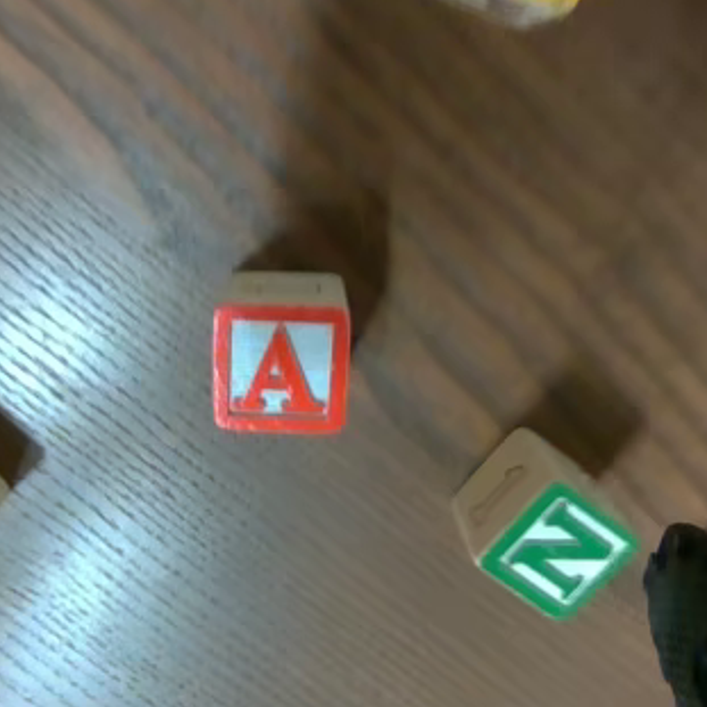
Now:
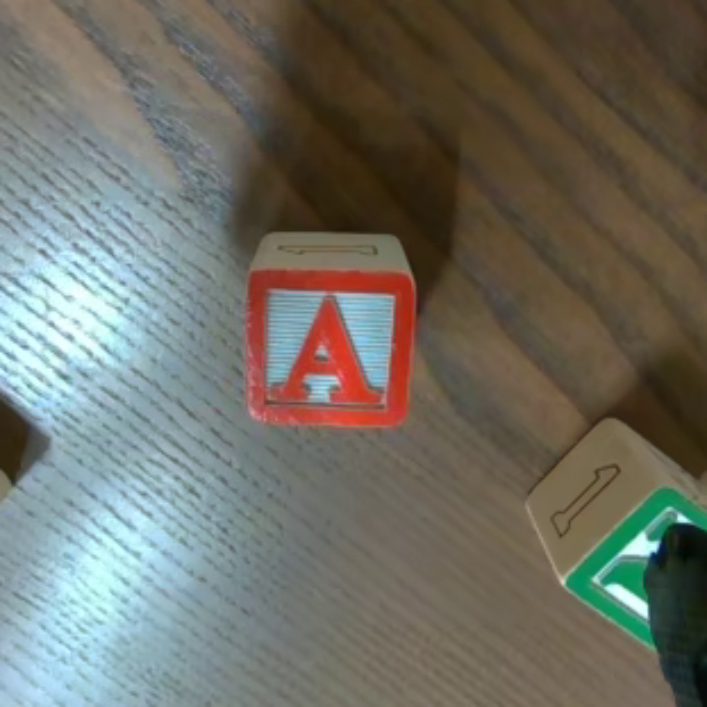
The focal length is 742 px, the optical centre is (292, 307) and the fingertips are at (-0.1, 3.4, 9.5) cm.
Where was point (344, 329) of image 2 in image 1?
[293, 353]
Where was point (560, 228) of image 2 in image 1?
[475, 270]
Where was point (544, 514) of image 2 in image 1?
[465, 509]
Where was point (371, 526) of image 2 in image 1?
[321, 522]
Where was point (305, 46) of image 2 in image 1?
[263, 122]
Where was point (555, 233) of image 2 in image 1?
[471, 274]
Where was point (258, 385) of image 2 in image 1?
[222, 398]
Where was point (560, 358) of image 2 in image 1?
[477, 377]
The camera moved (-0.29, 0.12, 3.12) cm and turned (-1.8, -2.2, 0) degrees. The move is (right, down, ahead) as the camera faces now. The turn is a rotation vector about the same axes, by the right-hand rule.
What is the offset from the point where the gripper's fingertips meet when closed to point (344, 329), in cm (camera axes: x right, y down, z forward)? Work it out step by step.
In image 1: (293, 353)
Lens distortion: small
Without the rotation = (293, 353) rotated by (1.8, 2.2, 0) degrees = (321, 330)
Disparity in x = 321 - 344 = -23 px
Pixels from centre = 321 - 292 = 29 px
Depth = (focal length * move right - pixels from centre * move ahead) / disparity = (742 * (-0.29) - 29 * 3.12) / (-23) = (-215.18 - 90.48) / (-23) = -305.66 / (-23) = 13.3 cm
Right of the camera = (x - centre x) * depth / focal length = (344 - 292) * 13.3 / 742 = 0.9 cm
Down from the camera = (y - centre y) * depth / focal length = (329 - 307) * 13.3 / 742 = 0.4 cm
From the fingertips = (right, down, depth) - fingertips = (0.9, 0.4, 13.3) - (-0.1, 3.4, 9.5) = (1.0, -3.0, 3.8) cm
Would the fingertips close on that exact spot? no
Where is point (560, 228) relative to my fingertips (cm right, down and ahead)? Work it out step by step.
In image 1: (475, 270)
Lens distortion: small
Without the rotation = (475, 270) rotated by (1.8, 2.2, 0) degrees = (506, 246)
Disparity in x = 506 - 560 = -54 px
Pixels from centre = 506 - 292 = 214 px
Depth = (focal length * move right - pixels from centre * move ahead) / disparity = (742 * (-0.29) - 214 * 3.12) / (-54) = (-215.18 - 667.68) / (-54) = -882.86 / (-54) = 16.3 cm
Right of the camera = (x - centre x) * depth / focal length = (560 - 292) * 16.3 / 742 = 5.9 cm
Down from the camera = (y - centre y) * depth / focal length = (228 - 307) * 16.3 / 742 = -1.7 cm
From the fingertips = (right, down, depth) - fingertips = (5.9, -1.7, 16.3) - (-0.1, 3.4, 9.5) = (6.0, -5.1, 6.8) cm
Would the fingertips close on that exact spot? no
